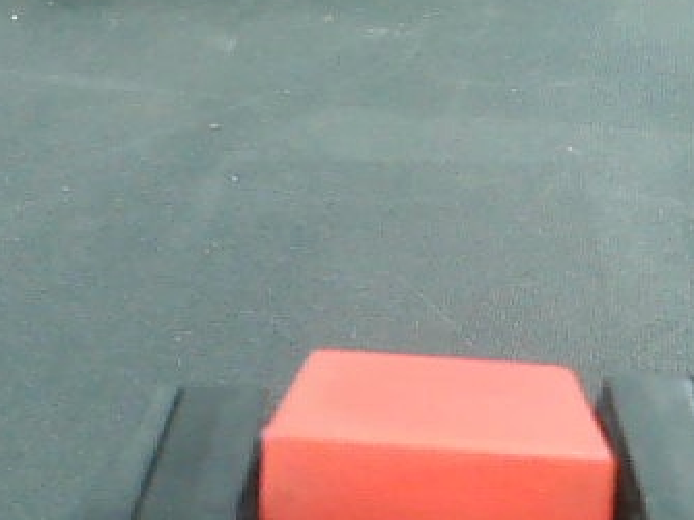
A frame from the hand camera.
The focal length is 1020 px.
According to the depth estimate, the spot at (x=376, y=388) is 10.6 centimetres from the camera.
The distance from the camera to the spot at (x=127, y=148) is 67.3 centimetres.
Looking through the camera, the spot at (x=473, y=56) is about 78.1 centimetres away.
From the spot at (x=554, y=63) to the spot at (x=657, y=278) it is 28.0 centimetres.
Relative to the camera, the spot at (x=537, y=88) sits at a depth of 73.3 centimetres.
